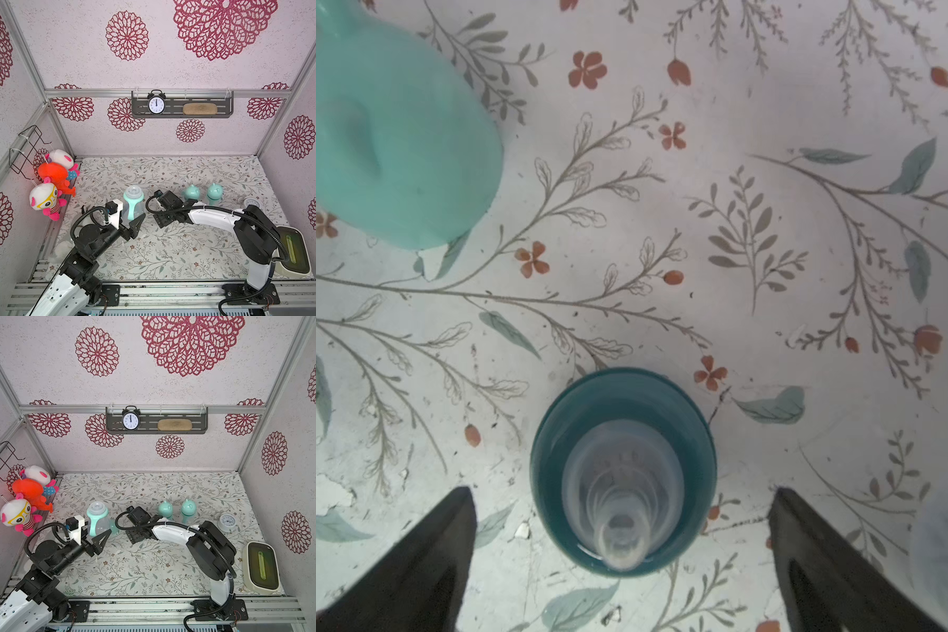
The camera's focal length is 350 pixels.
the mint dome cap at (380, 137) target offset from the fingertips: Left by 0.071 m, up by 0.084 m, forward by 0.049 m
